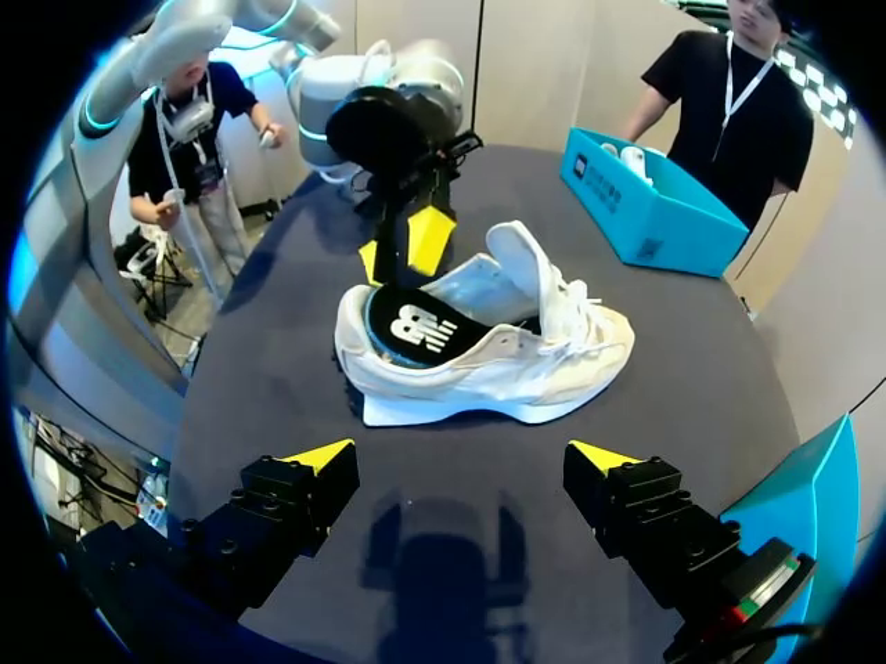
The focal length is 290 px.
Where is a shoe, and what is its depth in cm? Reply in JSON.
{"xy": [503, 338], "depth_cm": 18.6}
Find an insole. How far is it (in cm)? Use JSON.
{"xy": [417, 328], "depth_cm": 20.7}
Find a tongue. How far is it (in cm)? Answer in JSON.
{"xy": [521, 256], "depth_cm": 19.0}
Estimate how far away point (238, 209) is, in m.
1.774
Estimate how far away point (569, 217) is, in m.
0.492
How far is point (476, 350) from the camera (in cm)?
18.8
